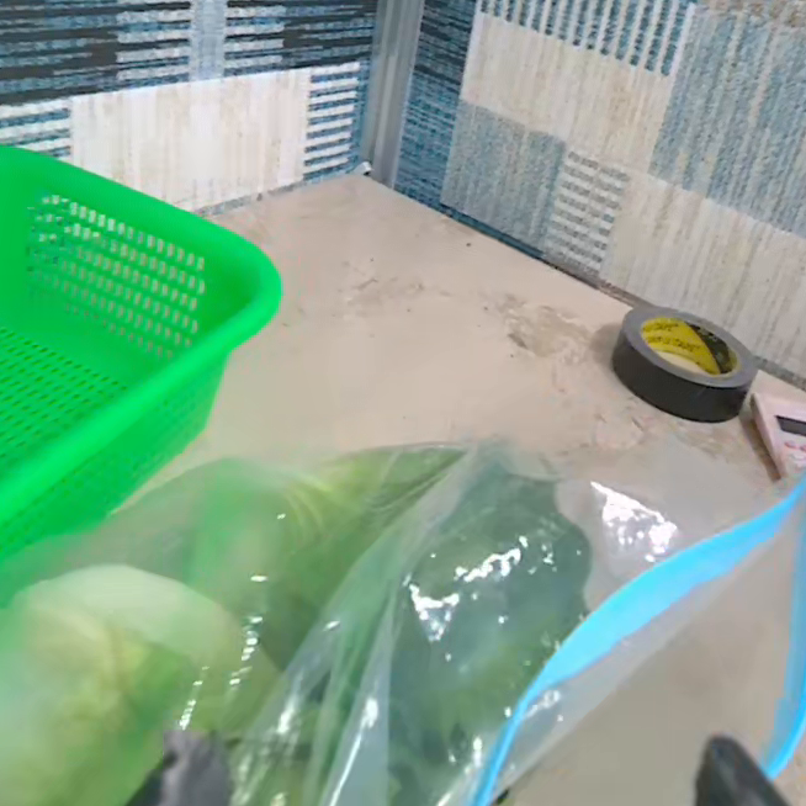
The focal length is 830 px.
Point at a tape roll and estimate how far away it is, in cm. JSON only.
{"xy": [690, 394], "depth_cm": 60.4}
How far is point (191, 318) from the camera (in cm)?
49.5
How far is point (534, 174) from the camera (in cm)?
82.1
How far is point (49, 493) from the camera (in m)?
0.314
